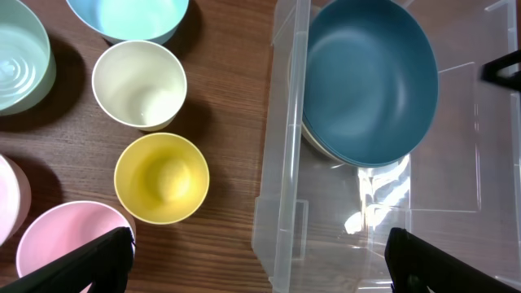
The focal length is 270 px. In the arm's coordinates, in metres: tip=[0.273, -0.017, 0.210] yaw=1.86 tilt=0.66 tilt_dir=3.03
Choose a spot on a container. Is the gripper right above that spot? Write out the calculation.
Container: at (331, 204)
Spot straight below the gripper: (205, 201)
Offset right in the picture: about 0.167 m
Offset up in the picture: about -0.006 m
Picture right, in the arm's axes = (cos(yaw), sin(yaw)) = (cos(1.86), sin(1.86)) = (-0.285, 0.958)
Picture up, in the arm's axes = (-sin(yaw), cos(yaw)) = (-0.958, -0.285)
Move = offset right * picture right + offset up * picture up = 0.167 * (-0.285, 0.958) + (-0.006) * (-0.958, -0.285) = (-0.042, 0.162) m
New position = tip + move = (0.273, -0.017) + (-0.042, 0.162) = (0.231, 0.145) m
Distance to move = sqrt((-0.042)^2 + 0.162^2) = 0.167 m
Lined up (within 0.02 m)? 0.167 >= 0.02, so no
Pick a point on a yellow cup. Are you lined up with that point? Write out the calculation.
Yellow cup: at (161, 175)
Spot straight below the gripper: (205, 201)
Offset right in the picture: about -0.050 m
Offset up in the picture: about 0.029 m
Picture right, in the arm's axes = (cos(yaw), sin(yaw)) = (cos(1.86), sin(1.86)) = (-0.285, 0.958)
Picture up, in the arm's axes = (-sin(yaw), cos(yaw)) = (-0.958, -0.285)
Move = offset right * picture right + offset up * picture up = -0.050 * (-0.285, 0.958) + 0.029 * (-0.958, -0.285) = (-0.014, -0.056) m
New position = tip + move = (0.273, -0.017) + (-0.014, -0.056) = (0.259, -0.073) m
Distance to move = sqrt((-0.014)^2 + (-0.056)^2) = 0.058 m
Lined up (within 0.02 m)? 0.058 >= 0.02, so no
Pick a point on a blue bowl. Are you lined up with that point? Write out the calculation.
Blue bowl: at (125, 19)
Spot straight below the gripper: (205, 201)
Offset right in the picture: about -0.100 m
Offset up in the picture: about 0.208 m
Picture right, in the arm's axes = (cos(yaw), sin(yaw)) = (cos(1.86), sin(1.86)) = (-0.285, 0.958)
Picture up, in the arm's axes = (-sin(yaw), cos(yaw)) = (-0.958, -0.285)
Move = offset right * picture right + offset up * picture up = -0.100 * (-0.285, 0.958) + 0.208 * (-0.958, -0.285) = (-0.171, -0.155) m
New position = tip + move = (0.273, -0.017) + (-0.171, -0.155) = (0.102, -0.172) m
Distance to move = sqrt((-0.171)^2 + (-0.155)^2) = 0.231 m
Lined up (within 0.02 m)? 0.231 >= 0.02, so no
